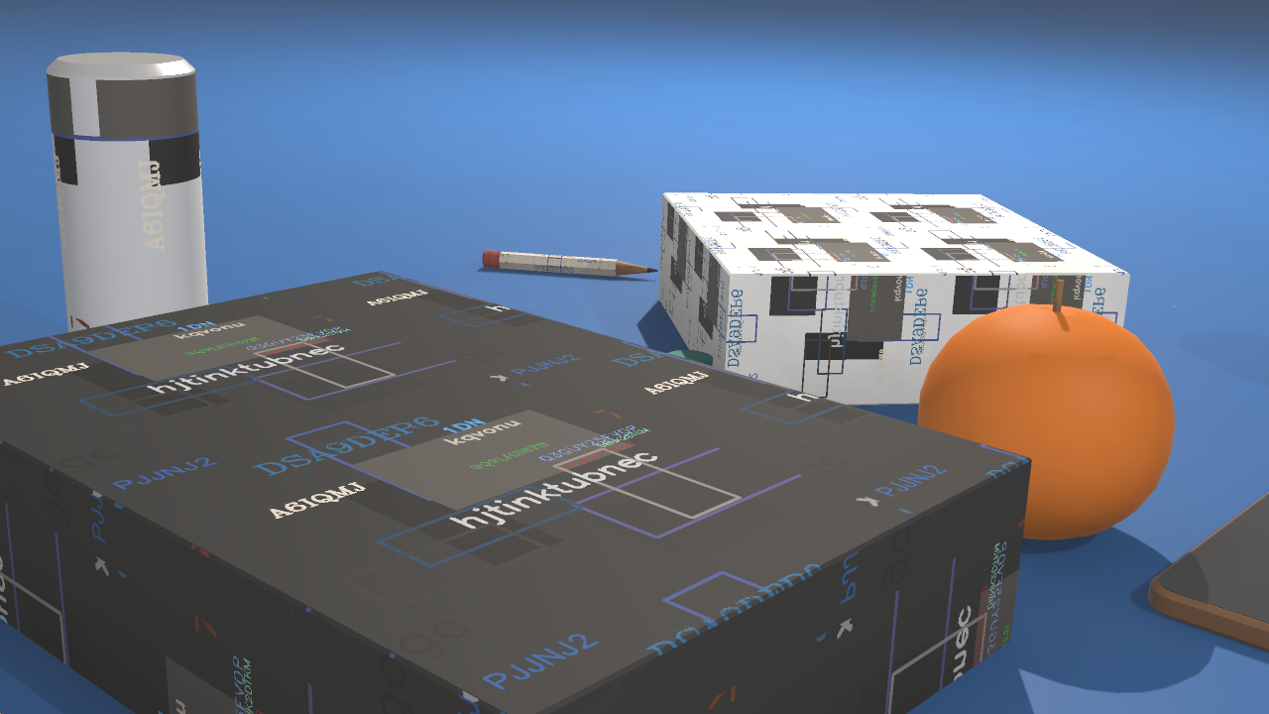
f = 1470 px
Q1. The pencil located at (x=560, y=264) closer than 0.48 meters to the lens?
A1. no

Q2. How much distance separates the camera from the box located at (x=858, y=283)?
A2. 0.59 meters

Q3. How far does the can located at (x=127, y=185) lie from the point of view of this shot?
A3. 0.54 meters

Q4. With pixel (x=435, y=289) as zero, what's the depth of pixel (x=501, y=219)?
A4. 0.39 meters

